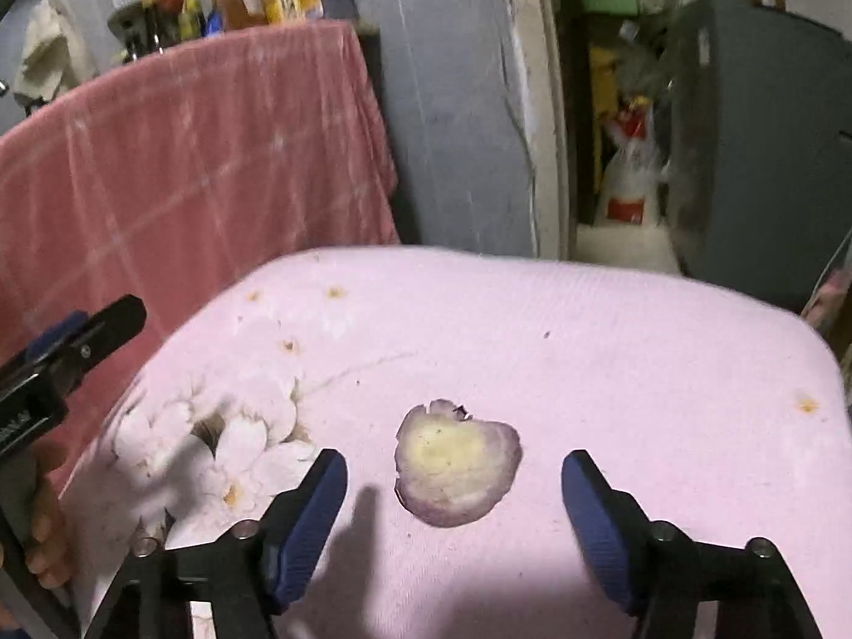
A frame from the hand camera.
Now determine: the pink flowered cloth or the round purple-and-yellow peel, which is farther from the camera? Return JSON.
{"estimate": "pink flowered cloth"}
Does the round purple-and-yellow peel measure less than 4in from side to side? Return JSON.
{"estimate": true}
